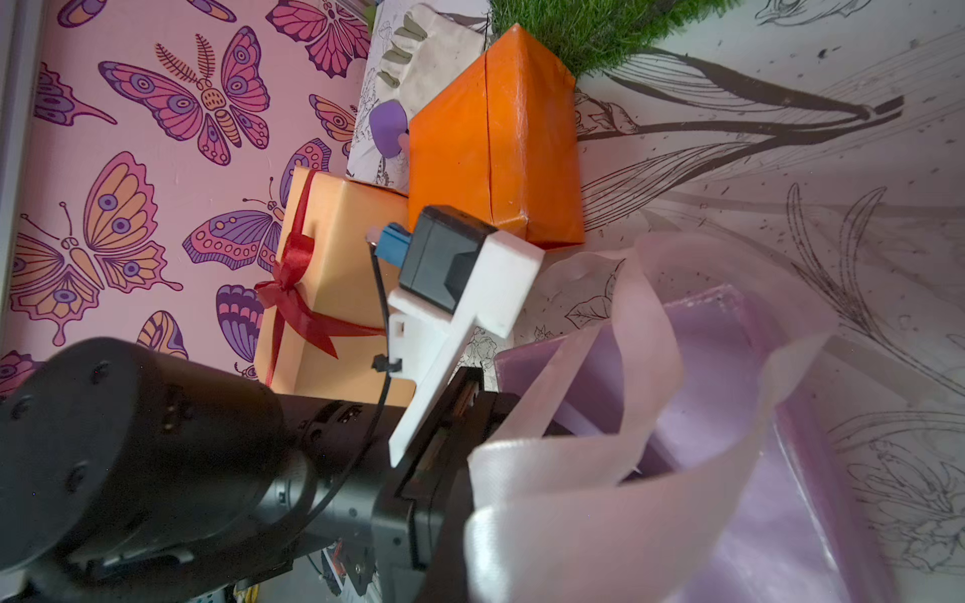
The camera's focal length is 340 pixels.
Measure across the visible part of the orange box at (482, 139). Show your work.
Actual span ≈ 14.4 cm
Opposite edges: (410, 143), (576, 134)
Apparent span = √((576 - 410)² + (143 - 134)²) = 166 px
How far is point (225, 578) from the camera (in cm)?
15.4
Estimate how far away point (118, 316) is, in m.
0.525
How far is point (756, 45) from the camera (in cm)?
19.9
